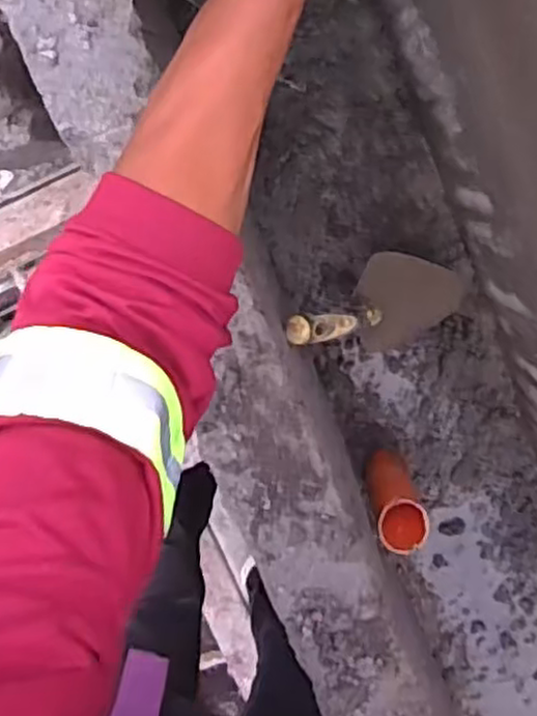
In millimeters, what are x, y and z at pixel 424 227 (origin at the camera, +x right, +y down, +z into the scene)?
(184, -158, 843)

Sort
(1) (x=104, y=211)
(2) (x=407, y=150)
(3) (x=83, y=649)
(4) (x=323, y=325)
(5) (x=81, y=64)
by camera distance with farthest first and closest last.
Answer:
(2) (x=407, y=150) → (4) (x=323, y=325) → (5) (x=81, y=64) → (1) (x=104, y=211) → (3) (x=83, y=649)

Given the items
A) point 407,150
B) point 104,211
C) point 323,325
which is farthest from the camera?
point 407,150

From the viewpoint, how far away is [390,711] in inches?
27.56

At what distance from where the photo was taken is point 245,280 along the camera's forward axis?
0.587m

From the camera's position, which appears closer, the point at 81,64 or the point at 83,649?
the point at 83,649

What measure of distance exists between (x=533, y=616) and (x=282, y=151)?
0.694 m

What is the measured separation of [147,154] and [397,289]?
496 millimetres

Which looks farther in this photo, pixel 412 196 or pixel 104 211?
pixel 412 196

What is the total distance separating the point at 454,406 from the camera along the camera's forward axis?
0.936 meters

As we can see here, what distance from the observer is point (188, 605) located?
901 millimetres

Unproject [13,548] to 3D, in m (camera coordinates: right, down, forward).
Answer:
(-0.091, 0.065, 0.287)

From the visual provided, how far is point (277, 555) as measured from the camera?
65.5 cm

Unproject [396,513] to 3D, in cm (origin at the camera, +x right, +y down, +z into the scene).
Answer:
(14.4, 16.3, 85.0)

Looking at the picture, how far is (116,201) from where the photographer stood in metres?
0.376

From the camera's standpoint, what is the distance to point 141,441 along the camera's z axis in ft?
1.089

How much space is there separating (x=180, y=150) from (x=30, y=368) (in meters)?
0.133

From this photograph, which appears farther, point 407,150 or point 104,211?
point 407,150

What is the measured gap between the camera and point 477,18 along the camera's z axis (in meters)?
0.499

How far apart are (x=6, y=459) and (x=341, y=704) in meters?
0.473

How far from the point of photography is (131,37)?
20.77 inches

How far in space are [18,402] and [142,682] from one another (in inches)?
18.11

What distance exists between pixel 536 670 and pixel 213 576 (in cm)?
62.1
